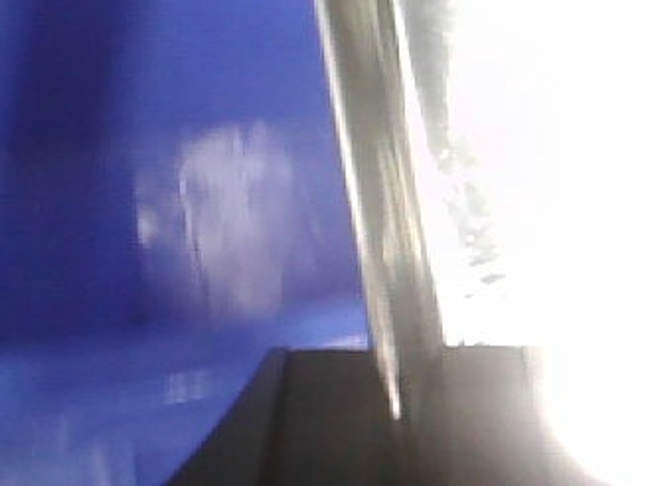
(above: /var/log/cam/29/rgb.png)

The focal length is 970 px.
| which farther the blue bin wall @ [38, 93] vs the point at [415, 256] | the blue bin wall @ [38, 93] |
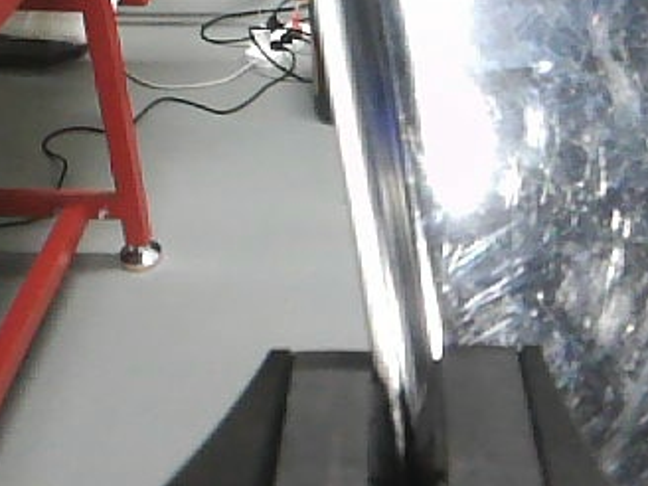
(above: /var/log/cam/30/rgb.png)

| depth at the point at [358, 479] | 9.3 cm |
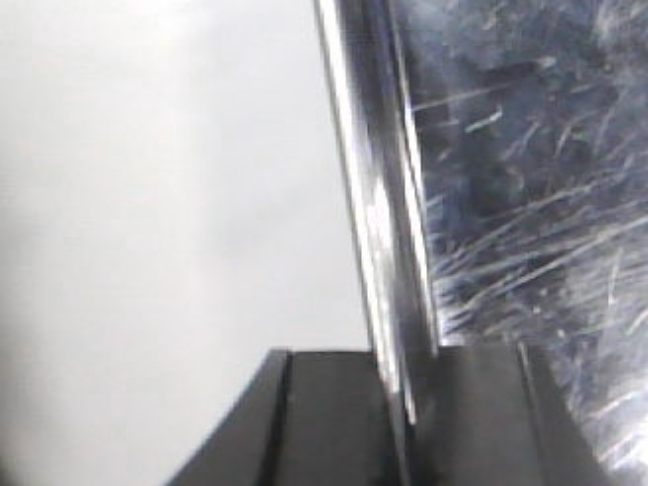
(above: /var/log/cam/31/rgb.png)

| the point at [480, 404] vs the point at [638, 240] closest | the point at [480, 404] |
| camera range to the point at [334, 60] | 13.8 cm |
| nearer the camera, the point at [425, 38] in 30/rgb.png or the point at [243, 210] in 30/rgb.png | the point at [425, 38] in 30/rgb.png |
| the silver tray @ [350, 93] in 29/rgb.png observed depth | 15.0 cm |
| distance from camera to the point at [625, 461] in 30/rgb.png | 16.1 cm |
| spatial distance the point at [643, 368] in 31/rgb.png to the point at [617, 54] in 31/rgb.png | 5.0 cm |
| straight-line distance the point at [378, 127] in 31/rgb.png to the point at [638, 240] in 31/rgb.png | 4.6 cm |
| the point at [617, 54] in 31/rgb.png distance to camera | 15.4 cm |
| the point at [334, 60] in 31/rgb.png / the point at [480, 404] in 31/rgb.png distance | 5.9 cm |
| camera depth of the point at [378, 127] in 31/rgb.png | 14.3 cm |
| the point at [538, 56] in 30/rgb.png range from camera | 16.3 cm |
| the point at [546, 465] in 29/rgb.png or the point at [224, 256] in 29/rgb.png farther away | the point at [224, 256] in 29/rgb.png |
